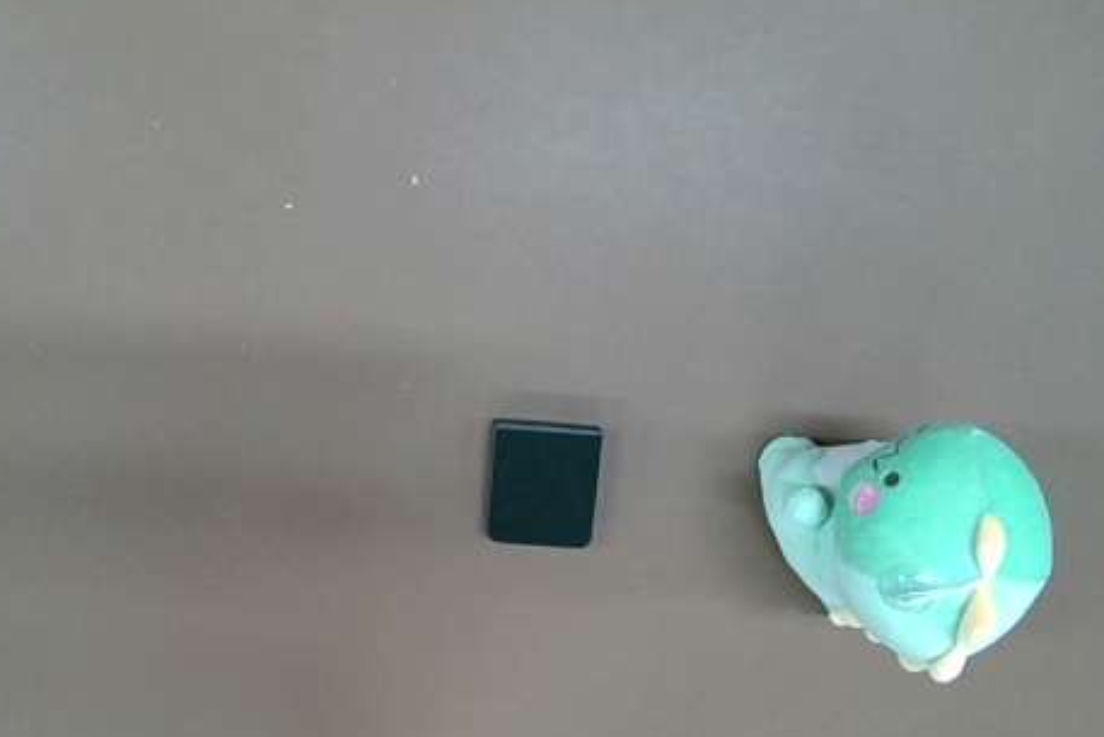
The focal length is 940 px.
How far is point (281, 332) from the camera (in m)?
0.621
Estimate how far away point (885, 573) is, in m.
0.469
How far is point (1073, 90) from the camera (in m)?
0.558
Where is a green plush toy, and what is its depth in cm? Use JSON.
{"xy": [921, 535], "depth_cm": 45.6}
